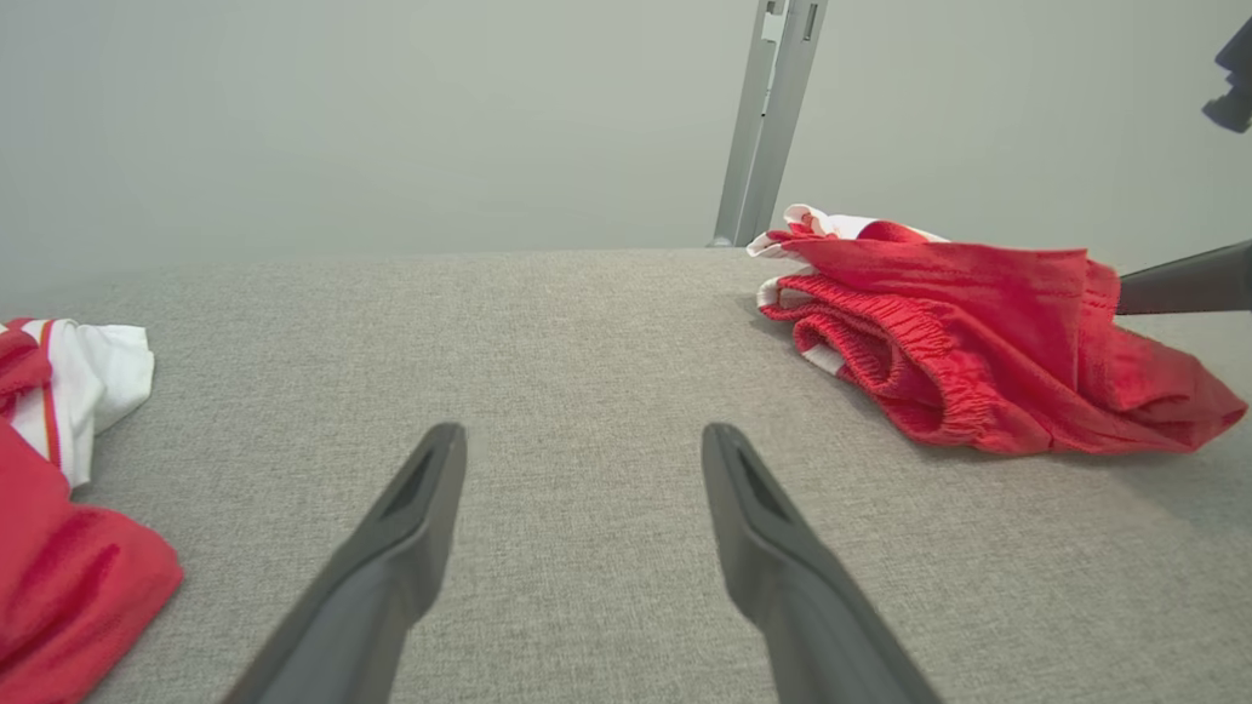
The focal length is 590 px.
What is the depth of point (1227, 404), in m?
0.223
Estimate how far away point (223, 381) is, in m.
0.277
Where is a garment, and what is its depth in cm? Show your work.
Pixel: (966, 330)
Endpoints: (979, 448), (1010, 250)
Span in pixels = sqrt((1010 - 979)^2 + (448 - 250)^2) = 200 px
Physical span: about 8.3 cm
Distance = focal length * physical span / span in pixels = 590 * 8.3 / 200 = 24.5 cm
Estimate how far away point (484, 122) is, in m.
0.641
